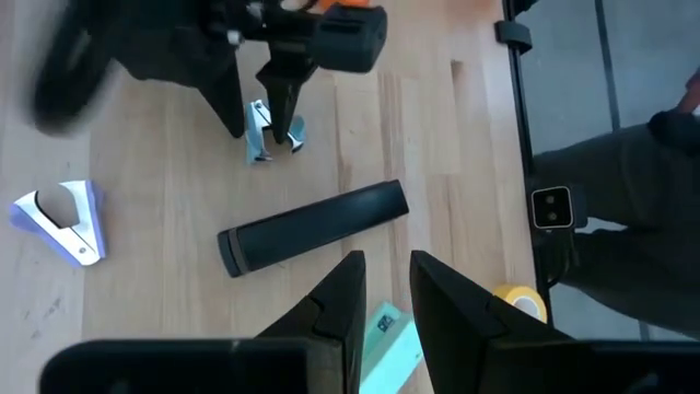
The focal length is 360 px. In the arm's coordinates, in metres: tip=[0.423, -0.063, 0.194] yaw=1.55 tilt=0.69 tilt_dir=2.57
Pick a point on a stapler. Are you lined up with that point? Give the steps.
Stapler: pixel (314, 226)
Spot straight below the gripper: (268, 274)
Gap right in the picture ≈ 0.020 m
Gap up in the picture ≈ 0.032 m
Picture right, in the arm's axes = (cos(yaw), sin(yaw)) = (cos(1.55), sin(1.55)) = (0.021, 1.000)
Picture up, in the arm's axes = (-sin(yaw), cos(yaw)) = (-1.000, 0.021)
Move = gap right × picture right + gap up × picture up = 0.020 × (0.021, 1.000) + 0.032 × (-1.000, 0.021) = (-0.032, 0.021) m
Goal = tip + move = (0.423, -0.063) + (-0.032, 0.021) = (0.391, -0.042) m
Distance to move = √((-0.032)² + 0.021²) = 0.038 m
Lined up (within 0.02 m)? 0.038 ≥ 0.02, so no
